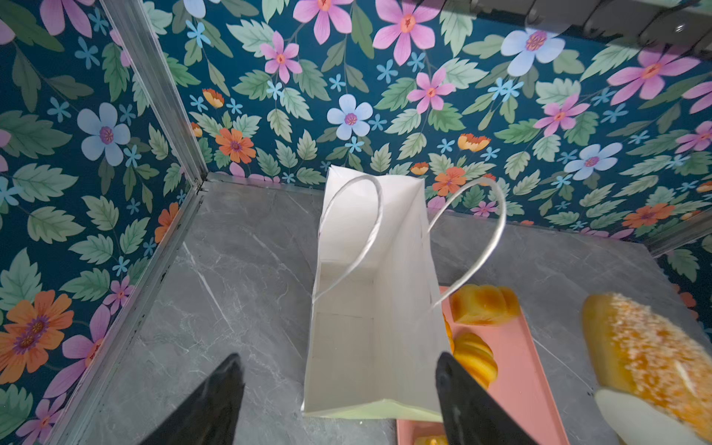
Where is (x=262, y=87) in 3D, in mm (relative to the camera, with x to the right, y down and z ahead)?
(-144, -235, 452)

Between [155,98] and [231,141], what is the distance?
144 mm

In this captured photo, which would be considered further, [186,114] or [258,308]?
[186,114]

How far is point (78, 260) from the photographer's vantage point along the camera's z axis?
0.374 metres

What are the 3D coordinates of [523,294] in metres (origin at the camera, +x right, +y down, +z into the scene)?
(0.384, 0.137, 0.523)

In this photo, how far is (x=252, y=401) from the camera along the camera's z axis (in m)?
0.370

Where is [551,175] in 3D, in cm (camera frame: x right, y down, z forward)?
(46.1, -10.1, 54.2)

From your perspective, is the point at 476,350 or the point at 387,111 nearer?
the point at 476,350

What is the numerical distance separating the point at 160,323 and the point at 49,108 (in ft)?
1.033

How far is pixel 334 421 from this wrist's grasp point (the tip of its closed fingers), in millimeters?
354

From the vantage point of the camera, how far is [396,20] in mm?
361

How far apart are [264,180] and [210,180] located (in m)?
0.128

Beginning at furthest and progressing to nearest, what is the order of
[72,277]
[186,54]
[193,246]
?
[193,246]
[186,54]
[72,277]

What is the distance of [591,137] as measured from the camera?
0.468 meters

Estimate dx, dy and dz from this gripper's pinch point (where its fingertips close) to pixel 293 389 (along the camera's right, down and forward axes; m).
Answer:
(-0.074, 0.187, 0.291)

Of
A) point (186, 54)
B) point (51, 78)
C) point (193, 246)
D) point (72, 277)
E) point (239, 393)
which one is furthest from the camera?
point (193, 246)

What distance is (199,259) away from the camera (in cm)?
47.9

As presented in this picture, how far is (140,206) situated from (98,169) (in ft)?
0.341

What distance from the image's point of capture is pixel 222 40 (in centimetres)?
40.1

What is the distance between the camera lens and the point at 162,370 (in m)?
0.378

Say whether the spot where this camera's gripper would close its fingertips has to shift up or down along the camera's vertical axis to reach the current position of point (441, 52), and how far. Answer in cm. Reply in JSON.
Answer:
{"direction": "up", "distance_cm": 30.3}

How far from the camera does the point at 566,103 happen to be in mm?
427

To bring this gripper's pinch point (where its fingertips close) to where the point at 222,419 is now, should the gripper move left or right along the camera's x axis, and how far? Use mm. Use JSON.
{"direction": "left", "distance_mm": 37}

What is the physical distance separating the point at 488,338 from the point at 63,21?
77.5cm

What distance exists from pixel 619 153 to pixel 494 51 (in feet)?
1.153

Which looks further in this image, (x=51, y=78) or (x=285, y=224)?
(x=285, y=224)

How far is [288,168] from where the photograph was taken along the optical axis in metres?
0.594
